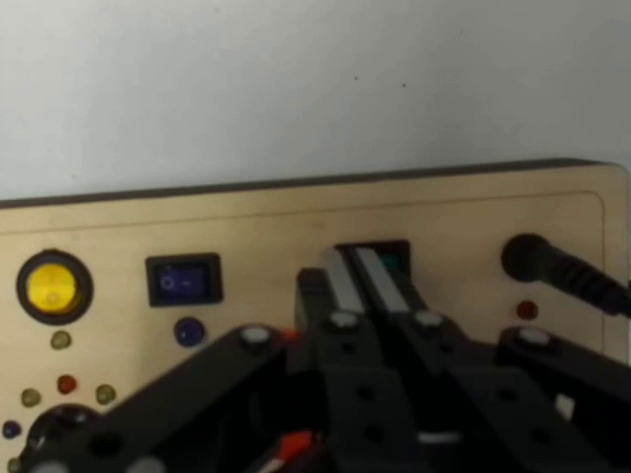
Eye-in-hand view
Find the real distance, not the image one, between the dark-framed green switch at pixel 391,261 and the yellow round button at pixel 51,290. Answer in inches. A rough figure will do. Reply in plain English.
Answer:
The distance from the dark-framed green switch at pixel 391,261 to the yellow round button at pixel 51,290 is 4 inches.
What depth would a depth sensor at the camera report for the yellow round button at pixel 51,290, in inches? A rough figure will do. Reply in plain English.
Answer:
The yellow round button at pixel 51,290 lies at roughly 7 inches from the camera.
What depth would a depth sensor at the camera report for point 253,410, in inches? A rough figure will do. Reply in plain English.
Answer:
The depth of point 253,410 is 5 inches.
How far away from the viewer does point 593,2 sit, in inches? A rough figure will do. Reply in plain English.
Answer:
Point 593,2 sits 8 inches from the camera.
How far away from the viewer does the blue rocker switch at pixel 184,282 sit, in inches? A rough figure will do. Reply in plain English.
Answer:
Seen from the camera, the blue rocker switch at pixel 184,282 lies at a depth of 7 inches.
